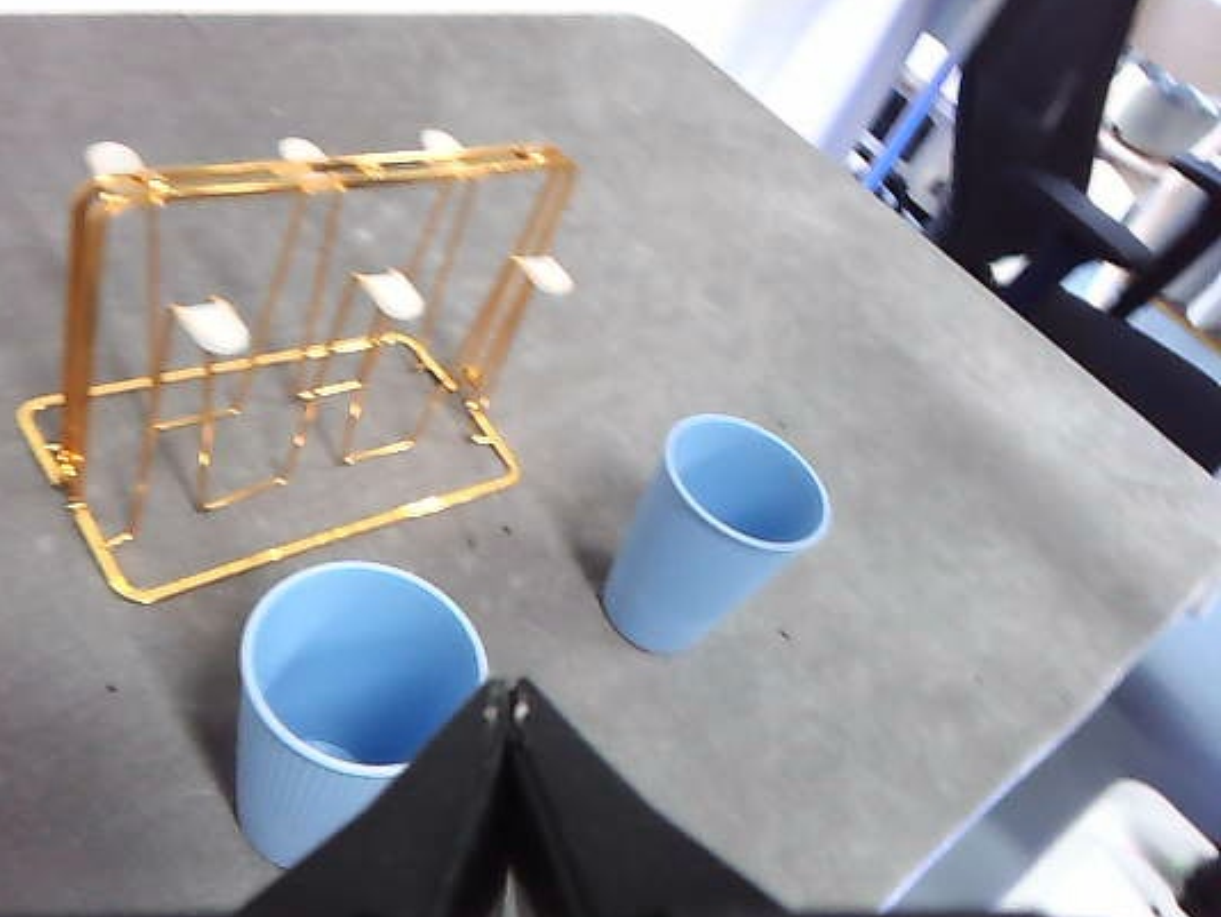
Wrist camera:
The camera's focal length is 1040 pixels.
Query: the depth at the blue cup located at [735, 504], in cm?
Result: roughly 51 cm
Query: For a two-finger grasp, how wide is the blue cup located at [735, 504], in cm?
Result: roughly 7 cm
Query: How long is the blue cup located at [735, 504], as best you can tell, in cm?
Result: roughly 12 cm
